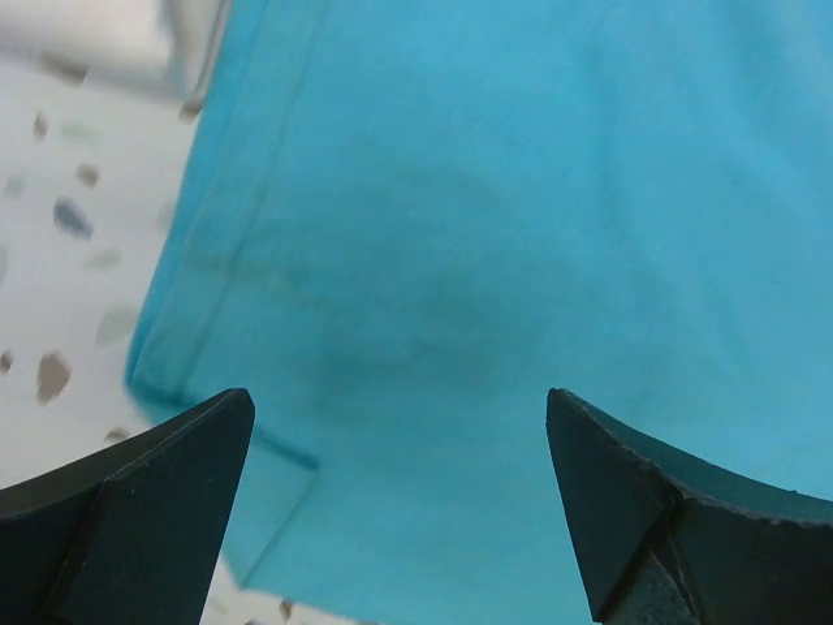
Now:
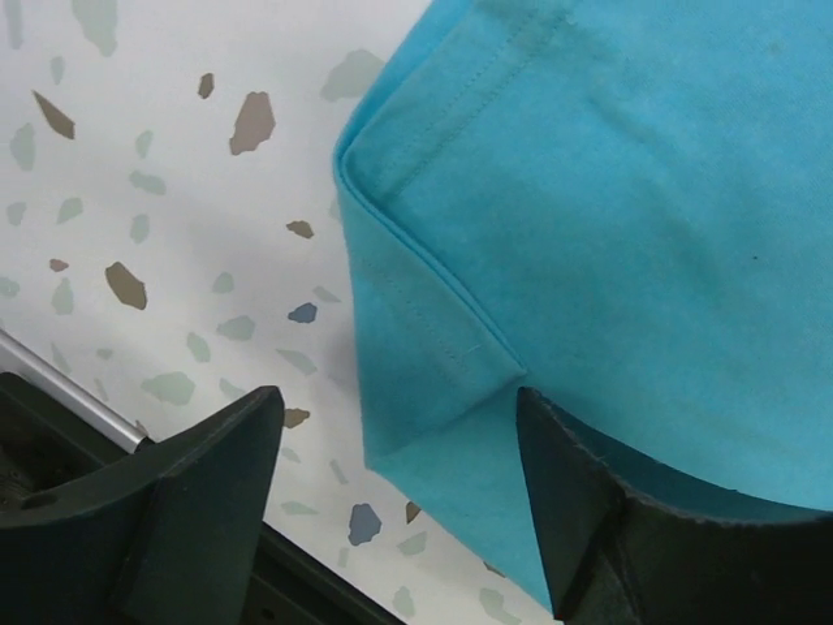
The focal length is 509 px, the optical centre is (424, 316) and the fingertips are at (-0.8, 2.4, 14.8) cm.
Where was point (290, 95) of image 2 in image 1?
[75, 347]
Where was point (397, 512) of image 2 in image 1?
[275, 616]
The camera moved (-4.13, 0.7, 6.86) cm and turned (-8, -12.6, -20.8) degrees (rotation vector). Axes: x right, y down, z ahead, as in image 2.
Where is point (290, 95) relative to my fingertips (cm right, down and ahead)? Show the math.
In image 1: (75, 347)
Lens distortion: small
Without the rotation = (75, 347) rotated by (8, 12.6, 20.8) degrees = (236, 182)
Shift in y = 182 - 95 = 87 px
Pixels from centre = 182 - 316 = -134 px
Depth = (focal length × move down - pixels from centre × move ahead) / shift = (509 × 0.7 - (-134) × 6.86) / 87 = (356.3 - (-919.24)) / 87 = 1275.54 / 87 = 14.7 cm
Right of the camera = (x - centre x) × depth / focal length = (290 - 424) × 14.7 / 509 = -3.9 cm
Down from the camera = (y - centre y) × depth / focal length = (95 - 316) × 14.7 / 509 = -6.4 cm
From the fingertips = (right, down, depth) - fingertips = (-3.9, -6.4, 14.7) - (-0.8, 2.4, 14.8) = (-3.1, -8.8, -0.1) cm
Is that point where the fingertips would close? no
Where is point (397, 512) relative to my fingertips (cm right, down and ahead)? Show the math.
In image 1: (275, 616)
Lens distortion: small
Without the rotation = (275, 616) rotated by (8, 12.6, 20.8) degrees = (321, 471)
Shift in x = 321 - 397 = -76 px
Pixels from centre = 321 - 424 = -103 px
Depth = (focal length × move right - pixels from centre × move ahead) / shift = (509 × (-4.13) - (-103) × 6.86) / (-76) = (-2102.17 - (-706.58)) / (-76) = -1395.59 / (-76) = 18.4 cm
Right of the camera = (x - centre x) × depth / focal length = (397 - 424) × 18.4 / 509 = -1.0 cm
Down from the camera = (y - centre y) × depth / focal length = (512 - 316) × 18.4 / 509 = 7.1 cm
From the fingertips = (right, down, depth) - fingertips = (-1.0, 7.1, 18.4) - (-0.8, 2.4, 14.8) = (-0.2, 4.7, 3.6) cm
Is that point where the fingertips would close? no
